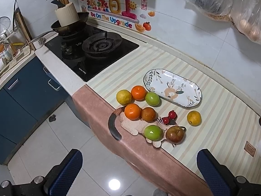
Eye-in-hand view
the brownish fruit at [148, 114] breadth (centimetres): 5
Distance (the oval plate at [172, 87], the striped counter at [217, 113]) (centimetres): 25
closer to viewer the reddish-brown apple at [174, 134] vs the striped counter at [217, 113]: reddish-brown apple
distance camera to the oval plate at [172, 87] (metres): 0.63
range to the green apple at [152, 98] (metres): 0.55
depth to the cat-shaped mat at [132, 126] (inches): 21
